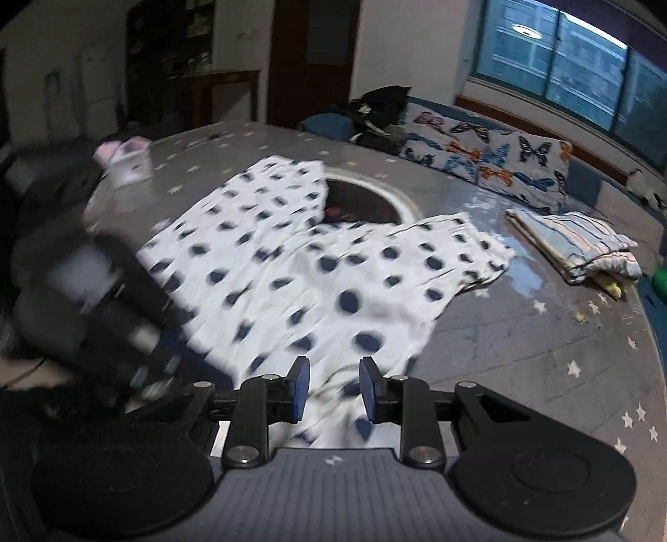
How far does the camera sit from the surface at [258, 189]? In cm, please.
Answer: 45.8
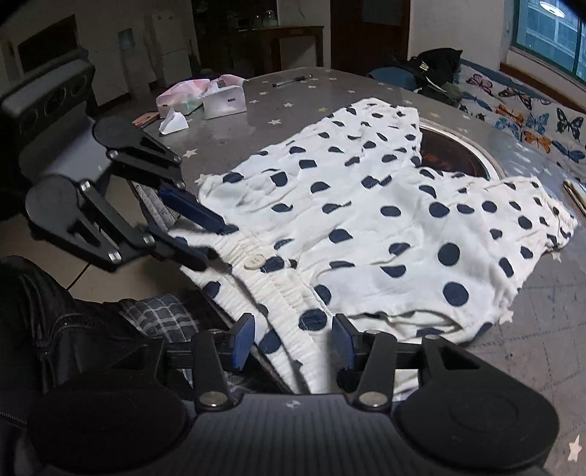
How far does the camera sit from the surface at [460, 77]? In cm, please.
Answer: 136.8
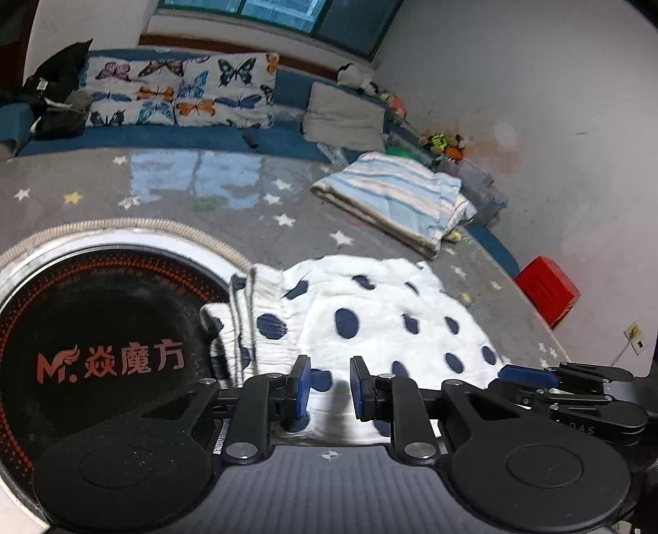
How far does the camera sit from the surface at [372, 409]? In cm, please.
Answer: 10.0
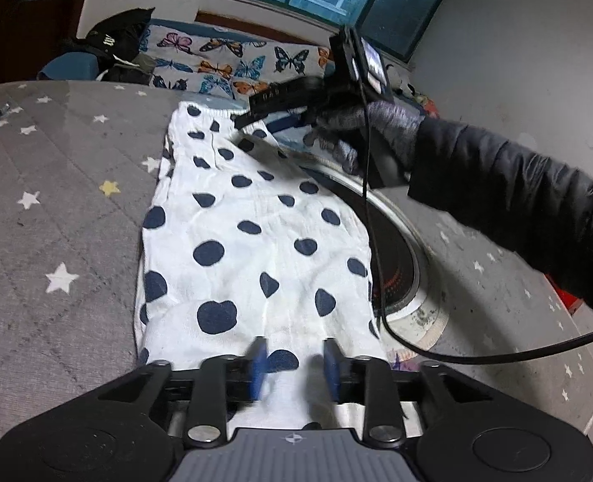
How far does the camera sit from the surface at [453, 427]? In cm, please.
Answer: 5.4
